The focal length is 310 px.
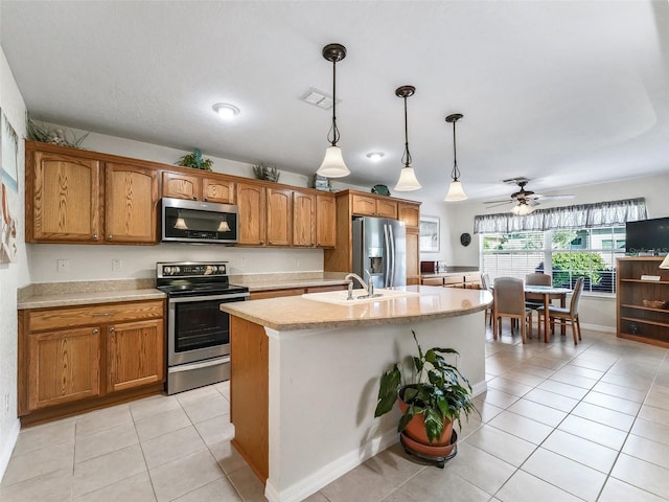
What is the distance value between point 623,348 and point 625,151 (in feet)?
8.34

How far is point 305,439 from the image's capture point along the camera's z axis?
1581 millimetres

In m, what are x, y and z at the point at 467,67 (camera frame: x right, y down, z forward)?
(0.86, -1.19, 1.97)

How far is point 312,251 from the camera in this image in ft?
14.9

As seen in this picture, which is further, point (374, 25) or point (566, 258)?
point (566, 258)

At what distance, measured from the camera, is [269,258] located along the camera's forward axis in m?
4.10

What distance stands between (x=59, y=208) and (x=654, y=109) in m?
5.02

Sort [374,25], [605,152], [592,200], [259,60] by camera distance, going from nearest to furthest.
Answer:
1. [374,25]
2. [259,60]
3. [605,152]
4. [592,200]

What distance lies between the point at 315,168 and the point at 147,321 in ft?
8.86

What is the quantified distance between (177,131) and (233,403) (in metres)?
2.51

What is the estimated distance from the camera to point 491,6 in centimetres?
149

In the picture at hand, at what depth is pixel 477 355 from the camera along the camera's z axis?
2729 millimetres

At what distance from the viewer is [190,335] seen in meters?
2.89

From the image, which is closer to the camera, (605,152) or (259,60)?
(259,60)

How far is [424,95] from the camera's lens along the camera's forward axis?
232 cm

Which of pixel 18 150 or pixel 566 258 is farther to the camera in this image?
pixel 566 258

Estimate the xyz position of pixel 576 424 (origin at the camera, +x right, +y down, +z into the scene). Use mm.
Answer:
(1770, 1265, 2230)

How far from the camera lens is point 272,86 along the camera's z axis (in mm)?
2197

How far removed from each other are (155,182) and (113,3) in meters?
1.75

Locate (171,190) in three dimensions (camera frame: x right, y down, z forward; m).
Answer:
(-1.66, -0.61, 3.12)

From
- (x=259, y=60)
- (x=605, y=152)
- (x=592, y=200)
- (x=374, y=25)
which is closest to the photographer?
(x=374, y=25)

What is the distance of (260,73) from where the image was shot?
2045mm

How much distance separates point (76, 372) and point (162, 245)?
1.39 meters
